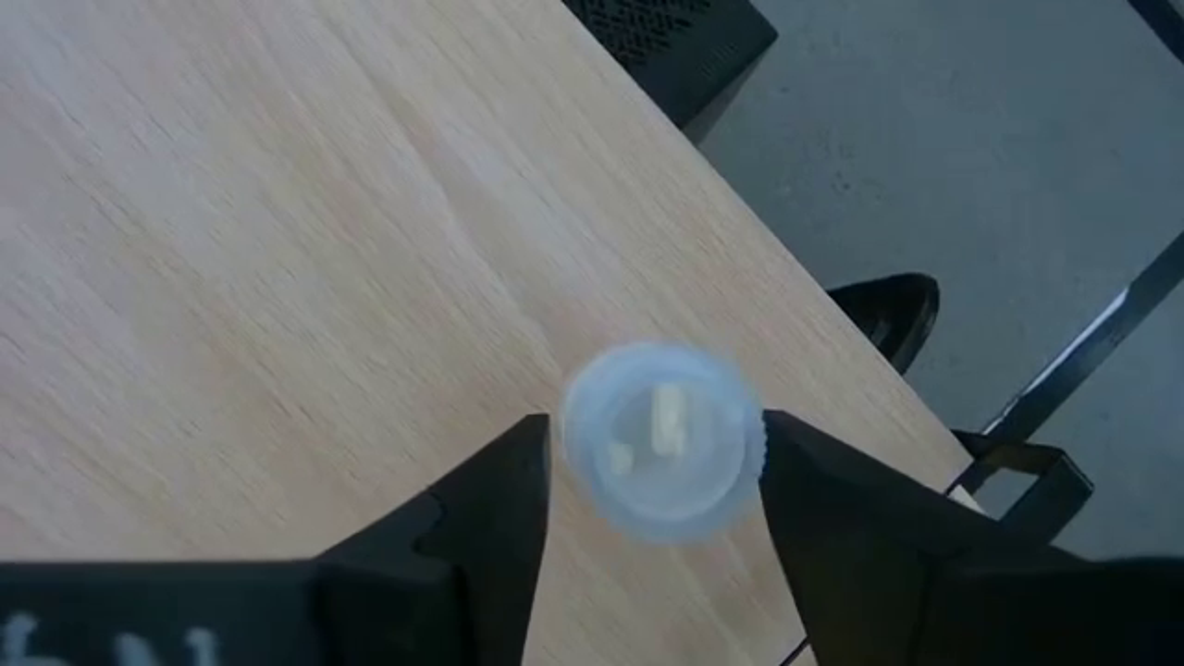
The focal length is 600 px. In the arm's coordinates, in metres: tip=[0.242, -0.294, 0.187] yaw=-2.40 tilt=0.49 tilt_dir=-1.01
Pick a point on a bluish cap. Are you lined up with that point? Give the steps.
Bluish cap: pixel (661, 441)
Where the gripper would land: (656, 440)
Error right in the image ≈ -0.002 m
Error up in the image ≈ 0.001 m
Image right, in the arm's axes = (cos(yaw), sin(yaw)) = (cos(-2.40), sin(-2.40)) = (-0.737, -0.675)
Image up, in the arm's axes = (-sin(yaw), cos(yaw)) = (0.675, -0.737)
Move = error right × image right + error up × image up = -0.002 × (-0.737, -0.675) + 0.001 × (0.675, -0.737) = (0.002, 0.001) m
New position = tip + move = (0.242, -0.294) + (0.002, 0.001) = (0.244, -0.293) m
Distance to move = √(0.002² + 0.001²) = 0.002 m
Lined up (within 0.02 m)? 0.002 < 0.02, so yes
